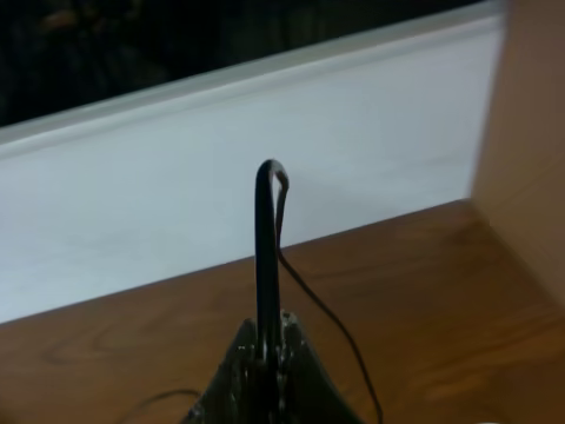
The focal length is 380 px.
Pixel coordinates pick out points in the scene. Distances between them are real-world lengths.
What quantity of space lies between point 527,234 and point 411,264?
0.656ft

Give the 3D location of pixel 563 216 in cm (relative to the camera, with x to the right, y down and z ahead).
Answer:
(42.1, 0.6, 59.5)

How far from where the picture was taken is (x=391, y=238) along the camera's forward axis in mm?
781

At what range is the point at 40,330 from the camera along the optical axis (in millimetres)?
738

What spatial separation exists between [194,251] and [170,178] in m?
0.186

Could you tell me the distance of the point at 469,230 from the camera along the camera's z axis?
770 millimetres

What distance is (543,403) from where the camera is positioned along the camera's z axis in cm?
54.6

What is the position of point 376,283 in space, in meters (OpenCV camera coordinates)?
(0.171, 0.131, 0.714)

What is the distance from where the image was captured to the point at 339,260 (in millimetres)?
761

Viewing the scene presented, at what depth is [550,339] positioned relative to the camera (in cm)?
60.4

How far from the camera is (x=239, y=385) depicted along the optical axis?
6.1 cm

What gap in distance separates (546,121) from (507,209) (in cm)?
19.6

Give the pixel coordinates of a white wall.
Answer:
(181, 201)

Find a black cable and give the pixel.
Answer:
(266,236)

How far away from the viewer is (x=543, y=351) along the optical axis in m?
0.593

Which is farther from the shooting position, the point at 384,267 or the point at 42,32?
the point at 384,267

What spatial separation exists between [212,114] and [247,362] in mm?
544

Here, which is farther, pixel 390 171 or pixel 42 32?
pixel 390 171

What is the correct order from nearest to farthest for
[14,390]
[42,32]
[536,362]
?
[42,32] < [536,362] < [14,390]
